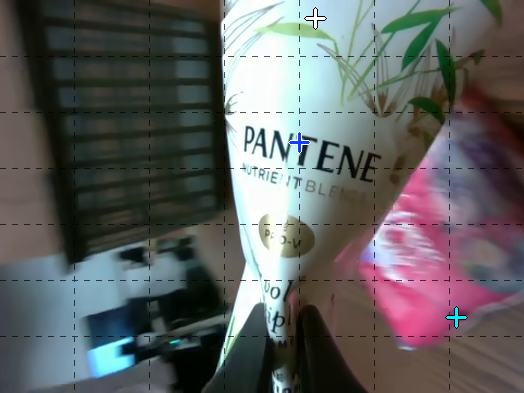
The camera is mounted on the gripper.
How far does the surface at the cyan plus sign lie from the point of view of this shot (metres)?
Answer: 0.182 m.
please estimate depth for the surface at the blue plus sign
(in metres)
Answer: 0.080 m.
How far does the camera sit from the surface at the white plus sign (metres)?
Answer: 0.079 m.
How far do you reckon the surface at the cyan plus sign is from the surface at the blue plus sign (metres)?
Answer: 0.159 m.
